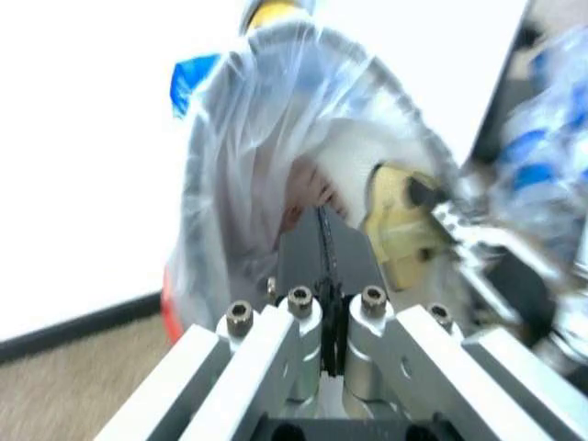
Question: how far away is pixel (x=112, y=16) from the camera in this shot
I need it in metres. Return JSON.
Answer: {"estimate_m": 0.36}

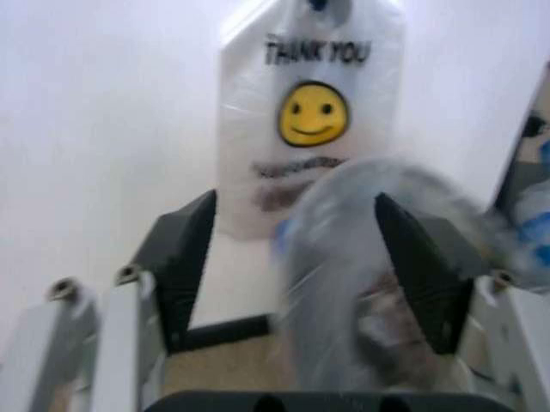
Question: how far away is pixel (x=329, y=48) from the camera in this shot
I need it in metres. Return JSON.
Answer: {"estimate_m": 0.44}

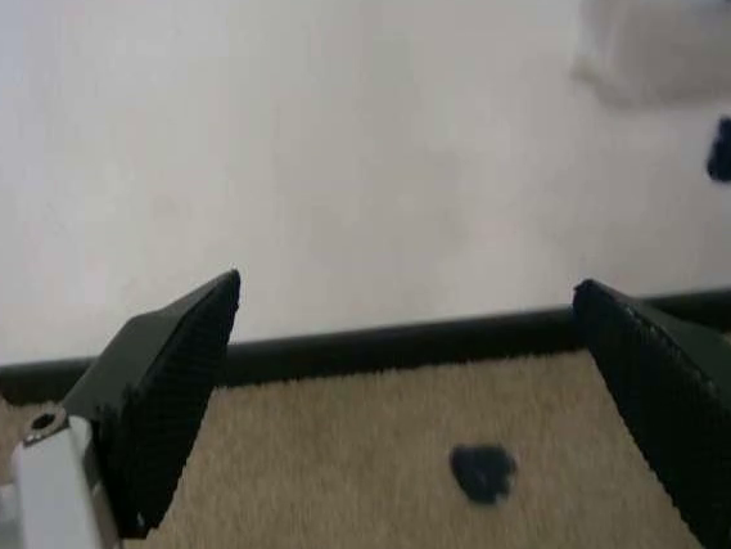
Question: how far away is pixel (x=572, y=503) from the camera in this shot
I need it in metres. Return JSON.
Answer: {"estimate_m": 0.38}

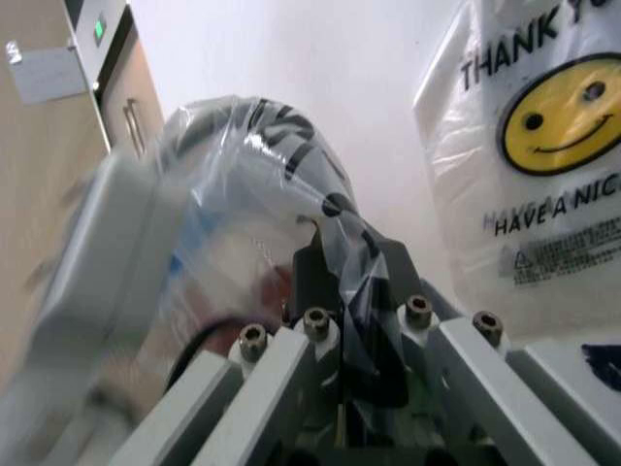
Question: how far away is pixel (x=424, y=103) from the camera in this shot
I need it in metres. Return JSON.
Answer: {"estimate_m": 0.44}

